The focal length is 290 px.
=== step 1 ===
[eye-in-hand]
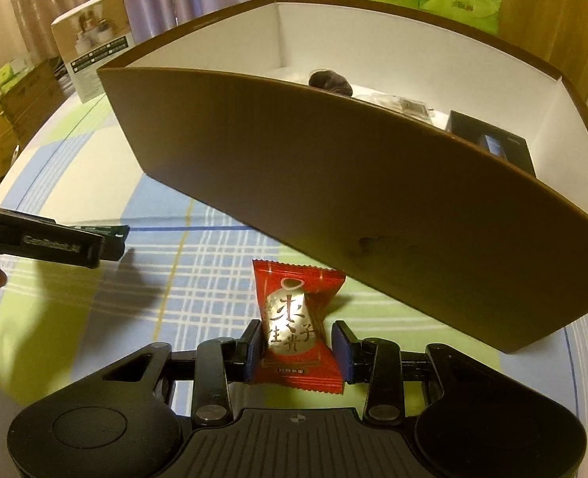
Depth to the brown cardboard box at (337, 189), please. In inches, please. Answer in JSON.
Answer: {"answer_in": 5.0}
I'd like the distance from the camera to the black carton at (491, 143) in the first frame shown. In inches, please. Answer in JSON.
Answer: {"answer_in": 7.4}
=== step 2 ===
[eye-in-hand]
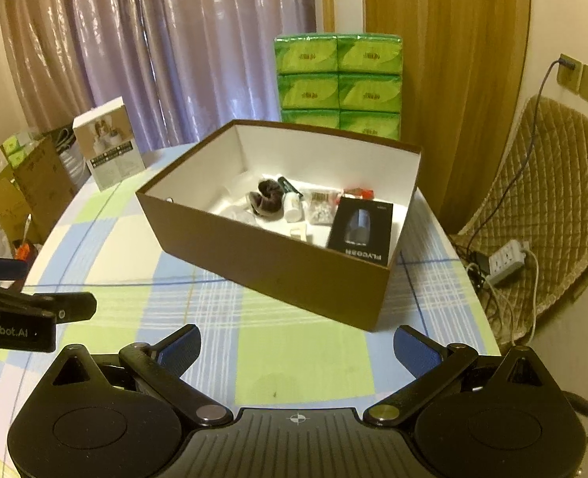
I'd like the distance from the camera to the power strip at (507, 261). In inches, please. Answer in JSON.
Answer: {"answer_in": 23.9}
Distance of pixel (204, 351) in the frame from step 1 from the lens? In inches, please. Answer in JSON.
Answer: {"answer_in": 3.3}
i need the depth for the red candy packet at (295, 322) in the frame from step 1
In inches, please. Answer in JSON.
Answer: {"answer_in": 4.9}
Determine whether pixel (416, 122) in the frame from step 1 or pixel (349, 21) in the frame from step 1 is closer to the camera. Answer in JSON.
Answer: {"answer": "pixel (416, 122) in the frame from step 1"}
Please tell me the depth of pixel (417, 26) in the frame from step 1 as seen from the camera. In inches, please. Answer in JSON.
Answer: {"answer_in": 8.7}
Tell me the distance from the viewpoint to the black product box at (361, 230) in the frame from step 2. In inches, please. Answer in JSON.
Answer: {"answer_in": 14.5}
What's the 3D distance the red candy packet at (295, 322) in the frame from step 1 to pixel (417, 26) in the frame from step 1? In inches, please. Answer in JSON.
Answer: {"answer_in": 11.7}
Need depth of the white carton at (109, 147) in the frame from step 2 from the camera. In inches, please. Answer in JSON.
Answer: {"answer_in": 21.5}
